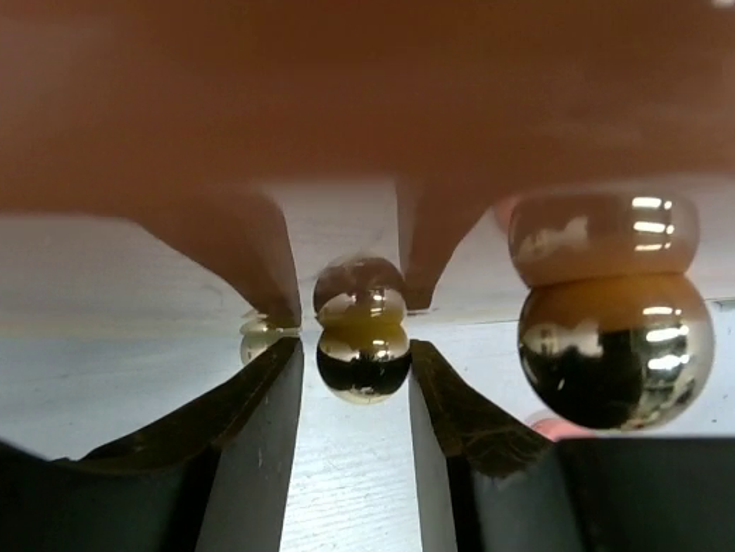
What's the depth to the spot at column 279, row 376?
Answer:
0.117 meters
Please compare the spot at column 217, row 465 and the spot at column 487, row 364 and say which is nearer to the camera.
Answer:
the spot at column 217, row 465
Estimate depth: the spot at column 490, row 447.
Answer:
0.076 meters
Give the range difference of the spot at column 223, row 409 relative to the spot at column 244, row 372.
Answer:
-0.022 meters
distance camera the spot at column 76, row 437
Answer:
0.225 meters
